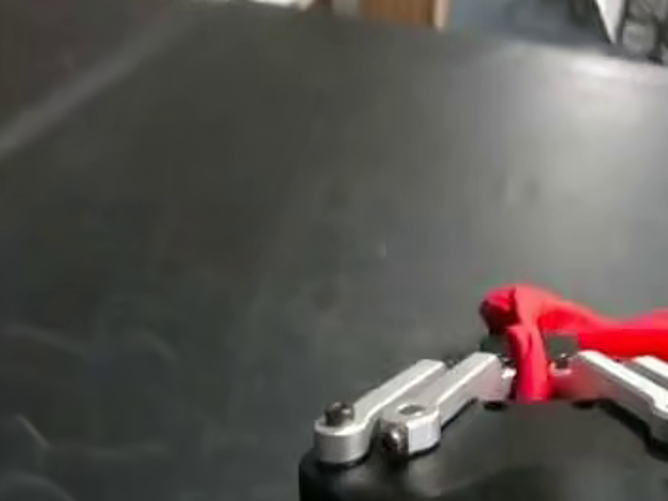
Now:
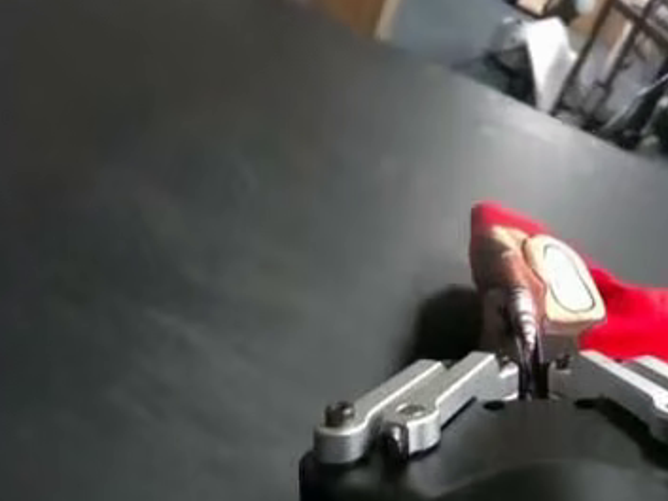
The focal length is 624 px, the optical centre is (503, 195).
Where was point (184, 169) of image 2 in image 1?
[321, 263]
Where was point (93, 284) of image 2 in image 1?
[282, 435]
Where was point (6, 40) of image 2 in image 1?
[119, 170]
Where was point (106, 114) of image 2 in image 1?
[231, 223]
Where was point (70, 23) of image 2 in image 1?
[168, 127]
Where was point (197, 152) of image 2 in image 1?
[327, 238]
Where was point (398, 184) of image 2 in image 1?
[527, 206]
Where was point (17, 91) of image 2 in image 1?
[146, 227]
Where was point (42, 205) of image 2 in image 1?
[207, 355]
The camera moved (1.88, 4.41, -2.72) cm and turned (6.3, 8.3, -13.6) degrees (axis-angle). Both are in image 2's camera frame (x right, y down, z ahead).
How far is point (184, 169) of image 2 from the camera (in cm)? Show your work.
In image 1: (321, 263)
Lens distortion: small
With the camera's turn undone = (321, 263) rotated by (-6.3, -8.3, 13.6) degrees = (195, 279)
Shift in y = 279 - 169 = 110 px
Pixels from centre = 279 - 195 = 84 px
Depth = (focal length × move down - pixels from centre × move ahead) / shift = (624 × 4.41 - 84 × (-2.72)) / 110 = (2751.84 - (-228.48)) / 110 = 2980.32 / 110 = 27.1 cm
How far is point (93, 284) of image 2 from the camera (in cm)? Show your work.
In image 1: (282, 435)
Lens distortion: small
With the camera's turn undone = (282, 435) rotated by (-6.3, -8.3, 13.6) degrees = (94, 460)
Shift in y = 460 - 284 = 176 px
Pixels from centre = 460 - 195 = 265 px
Depth = (focal length × move down - pixels from centre × move ahead) / shift = (624 × 4.41 - 265 × (-2.72)) / 176 = (2751.84 - (-720.8)) / 176 = 3472.64 / 176 = 19.7 cm
